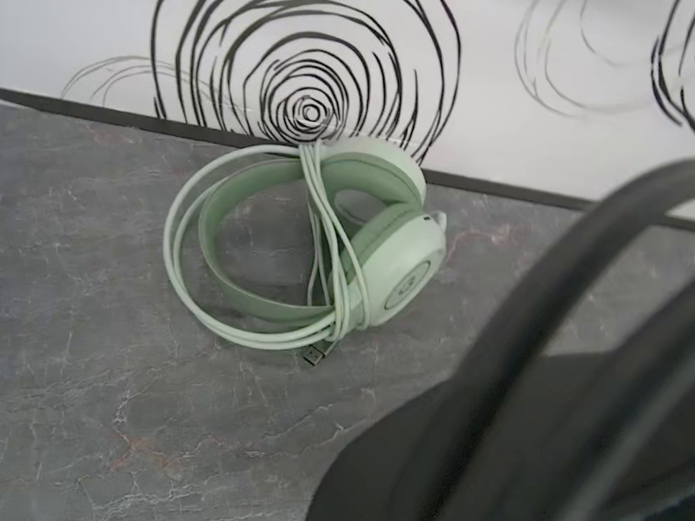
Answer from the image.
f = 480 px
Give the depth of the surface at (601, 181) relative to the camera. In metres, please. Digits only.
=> 0.63
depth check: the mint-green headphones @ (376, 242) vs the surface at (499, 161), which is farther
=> surface at (499, 161)
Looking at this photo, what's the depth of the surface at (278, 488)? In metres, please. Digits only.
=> 0.33
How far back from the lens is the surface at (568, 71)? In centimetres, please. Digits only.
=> 51
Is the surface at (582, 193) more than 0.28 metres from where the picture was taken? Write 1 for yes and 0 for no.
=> 1
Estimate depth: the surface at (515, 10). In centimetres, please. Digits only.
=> 46
